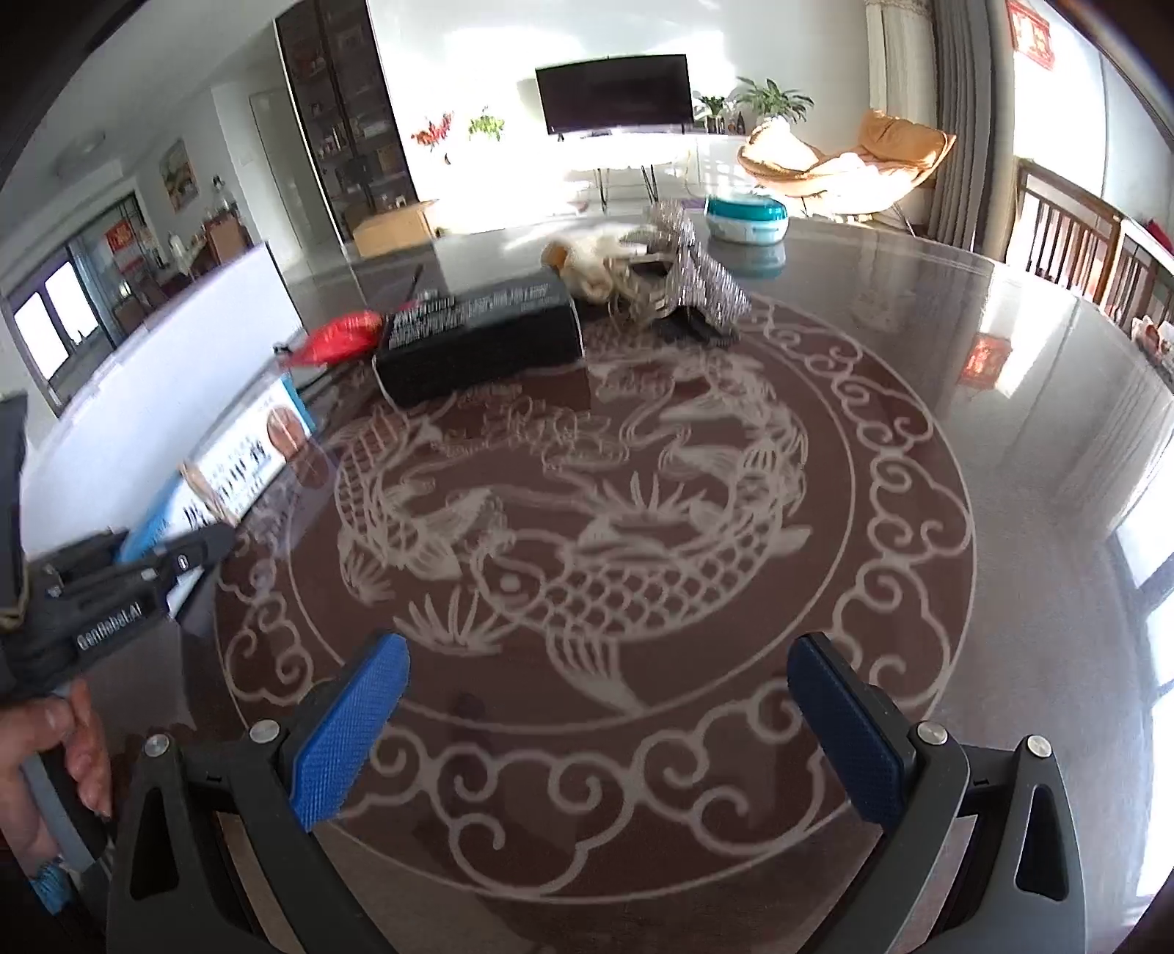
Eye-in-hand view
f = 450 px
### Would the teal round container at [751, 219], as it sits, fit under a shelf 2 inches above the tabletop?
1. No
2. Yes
2.

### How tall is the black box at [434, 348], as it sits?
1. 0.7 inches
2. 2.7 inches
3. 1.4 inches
3.

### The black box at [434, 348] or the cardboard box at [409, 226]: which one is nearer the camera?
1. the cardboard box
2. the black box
2.

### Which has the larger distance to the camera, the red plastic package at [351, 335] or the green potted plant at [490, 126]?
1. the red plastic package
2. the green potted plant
2.

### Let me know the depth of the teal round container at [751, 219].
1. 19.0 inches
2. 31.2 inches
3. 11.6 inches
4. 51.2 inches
3.

